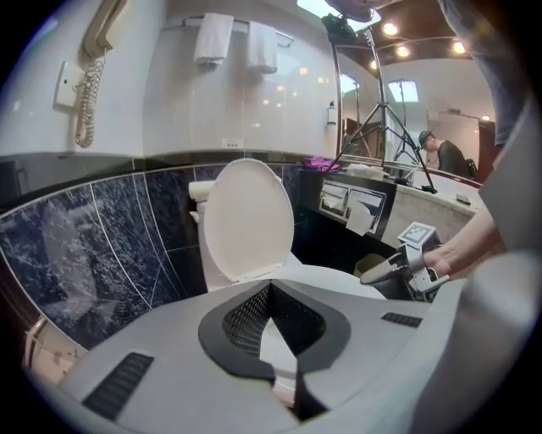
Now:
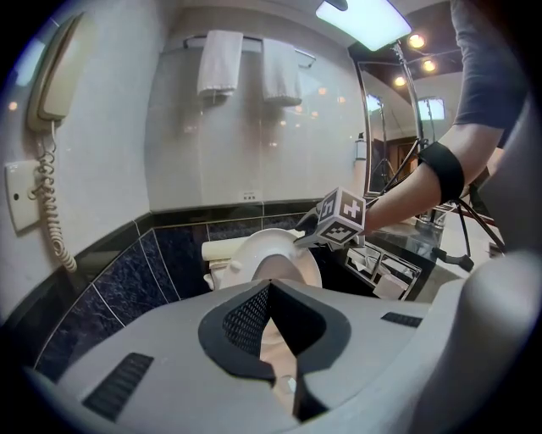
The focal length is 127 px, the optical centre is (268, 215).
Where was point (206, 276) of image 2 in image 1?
[192, 212]
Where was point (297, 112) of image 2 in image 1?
[275, 80]
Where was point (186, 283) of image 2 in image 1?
[171, 230]
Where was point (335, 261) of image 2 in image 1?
[311, 208]
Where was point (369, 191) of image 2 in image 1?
[341, 152]
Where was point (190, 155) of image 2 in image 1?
[184, 108]
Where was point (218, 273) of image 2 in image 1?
[202, 204]
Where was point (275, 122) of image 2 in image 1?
[256, 87]
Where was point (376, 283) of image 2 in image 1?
[347, 218]
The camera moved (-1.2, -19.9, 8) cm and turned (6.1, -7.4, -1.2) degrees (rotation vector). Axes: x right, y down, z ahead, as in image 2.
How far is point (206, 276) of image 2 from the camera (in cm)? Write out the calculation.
In image 1: (192, 212)
Lens distortion: too large to triangulate
Depth by eye ~ 42.8 cm
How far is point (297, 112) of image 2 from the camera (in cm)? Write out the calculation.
In image 1: (275, 80)
Lens distortion: too large to triangulate
Depth by eye ~ 47.6 cm
